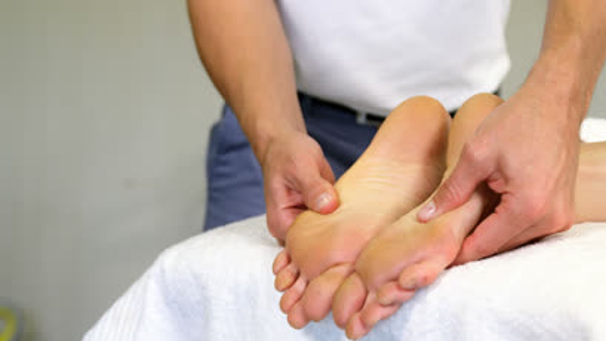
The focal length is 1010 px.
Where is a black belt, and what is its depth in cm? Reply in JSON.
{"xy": [356, 113], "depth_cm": 123.4}
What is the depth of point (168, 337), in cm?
82.7
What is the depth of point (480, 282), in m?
0.647
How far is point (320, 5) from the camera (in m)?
1.154
